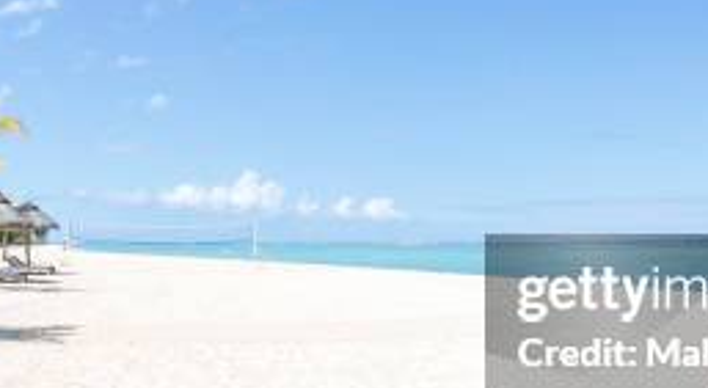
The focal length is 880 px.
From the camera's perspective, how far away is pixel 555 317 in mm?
17919

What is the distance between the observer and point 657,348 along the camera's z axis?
46.0 ft

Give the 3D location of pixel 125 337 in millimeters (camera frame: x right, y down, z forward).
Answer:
(-3633, 2261, 13958)

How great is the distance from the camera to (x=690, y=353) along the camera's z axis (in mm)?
13309

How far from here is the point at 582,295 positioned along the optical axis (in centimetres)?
2220

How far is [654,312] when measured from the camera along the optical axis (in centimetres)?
1953

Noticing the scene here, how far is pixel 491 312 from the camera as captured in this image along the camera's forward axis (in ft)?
61.0

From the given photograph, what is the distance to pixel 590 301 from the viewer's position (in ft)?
73.3

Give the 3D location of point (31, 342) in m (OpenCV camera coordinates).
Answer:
(-4.79, 2.20, 13.03)

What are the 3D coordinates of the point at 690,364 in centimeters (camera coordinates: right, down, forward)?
(460, 233, 1228)

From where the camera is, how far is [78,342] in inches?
519

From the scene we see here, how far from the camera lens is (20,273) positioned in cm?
2699
